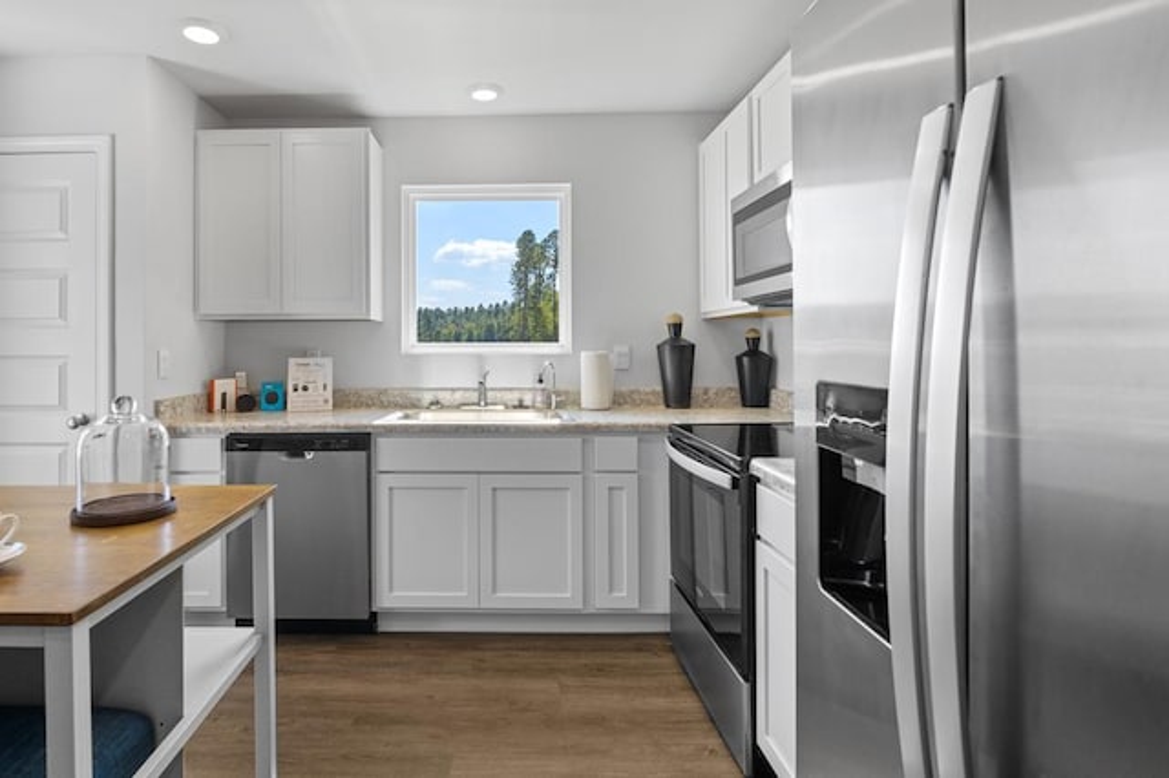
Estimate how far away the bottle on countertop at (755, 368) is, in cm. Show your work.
Opposite edges: (755, 327), (755, 408)
Real size ~ 39.6 cm
Size in pixels = 408 - 327 = 81 px
Focal length ~ 690 px
Depth = focal length * real size / size in pixels = 690 * 39.6 / 81 = 337.3 cm
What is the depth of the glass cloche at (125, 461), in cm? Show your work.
Opposite edges: (122, 395), (122, 525)
Real size ~ 28.2 cm
Size in pixels = 525 - 395 = 130 px
Depth = focal length * real size / size in pixels = 690 * 28.2 / 130 = 149.7 cm
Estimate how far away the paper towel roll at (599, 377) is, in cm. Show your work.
Opposite edges: (597, 350), (596, 410)
Real size ~ 29.6 cm
Size in pixels = sqrt((597 - 596)**2 + (410 - 350)**2) = 60 px
Depth = focal length * real size / size in pixels = 690 * 29.6 / 60 = 340.4 cm
